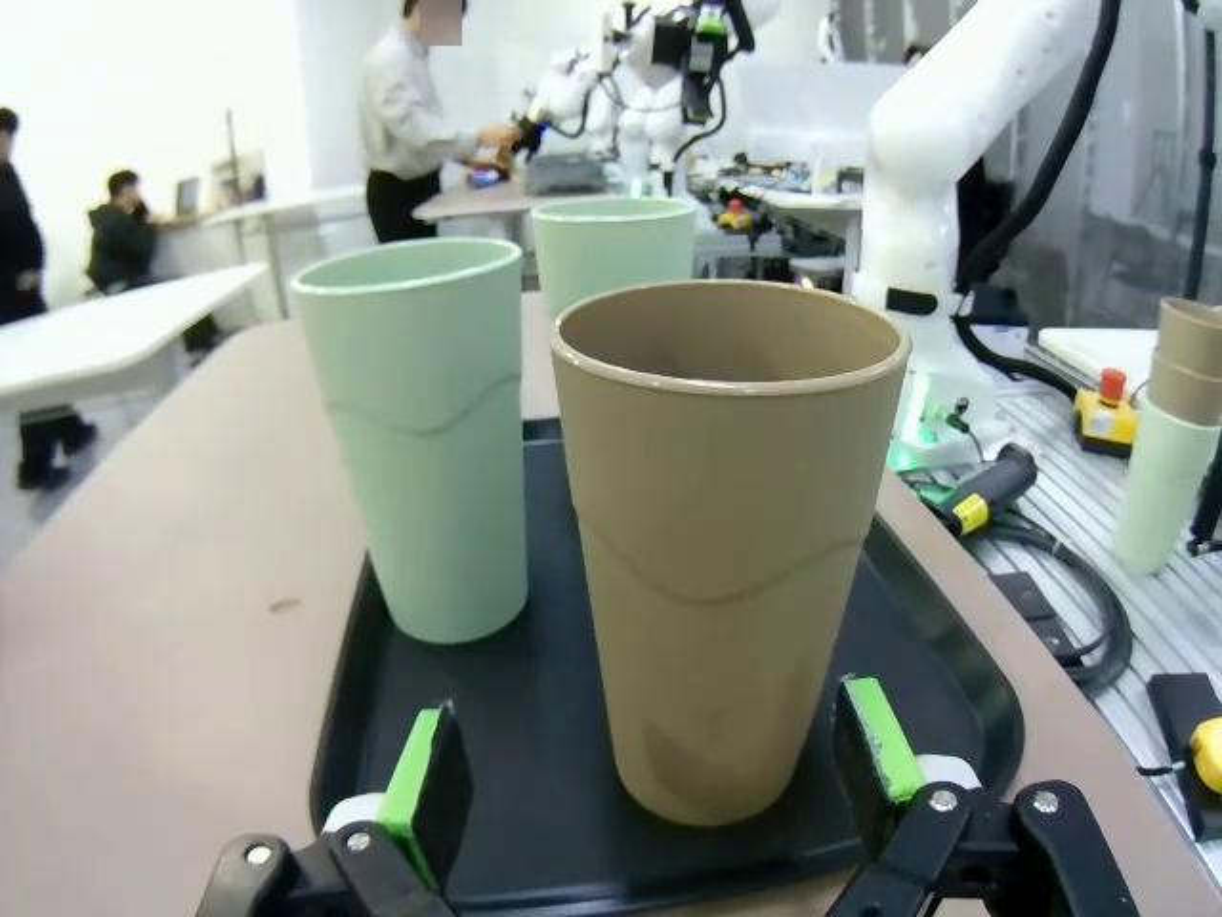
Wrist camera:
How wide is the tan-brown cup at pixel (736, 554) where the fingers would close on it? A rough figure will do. I'd say 7 centimeters.
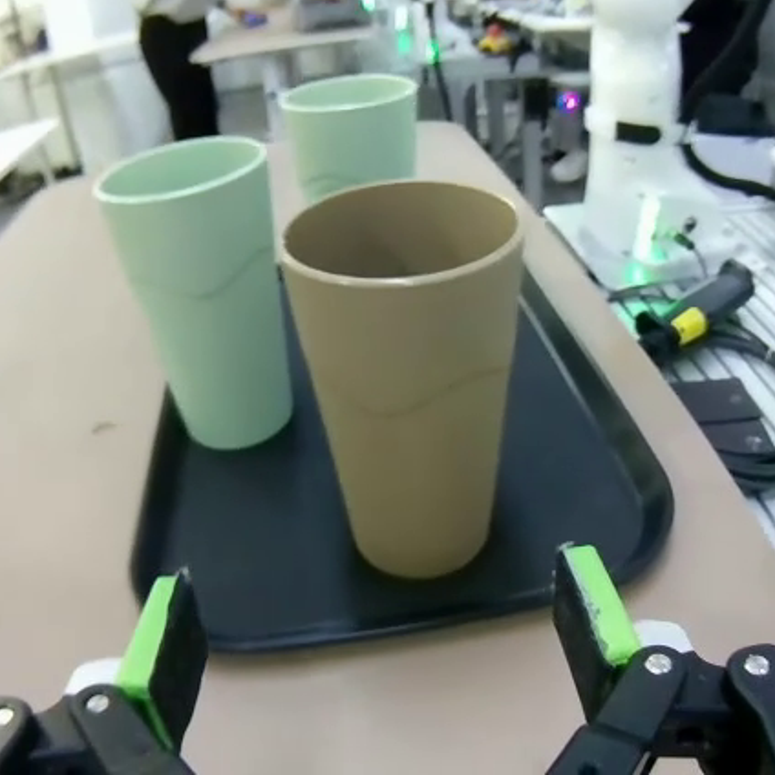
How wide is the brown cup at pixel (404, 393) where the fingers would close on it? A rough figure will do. I'd say 7 centimeters.
